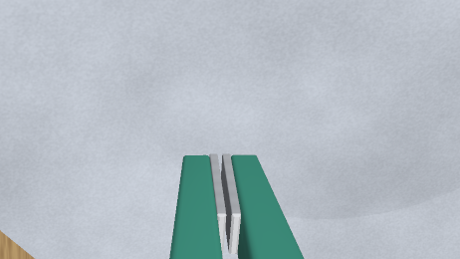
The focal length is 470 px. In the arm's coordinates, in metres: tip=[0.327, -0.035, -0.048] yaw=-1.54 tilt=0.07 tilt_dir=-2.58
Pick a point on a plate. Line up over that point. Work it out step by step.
Plate: at (206, 41)
Going straight down, the gripper lands at: (202, 83)
Offset right in the image ~ 0.000 m
Offset up in the image ~ 0.012 m
Image right, in the arm's axes = (cos(yaw), sin(yaw)) = (cos(-1.54), sin(-1.54)) = (0.031, -1.000)
Image up, in the arm's axes = (-sin(yaw), cos(yaw)) = (1.000, 0.031)
Move = offset right * image right + offset up * image up = 0.000 * (0.031, -1.000) + 0.012 * (1.000, 0.031) = (0.012, 0.000) m
New position = tip + move = (0.327, -0.035) + (0.012, 0.000) = (0.339, -0.035) m
Distance to move = sqrt(0.012**2 + 0.000**2) = 0.012 m
Lined up before moving (within 0.02 m)? 0.012 < 0.02, so yes
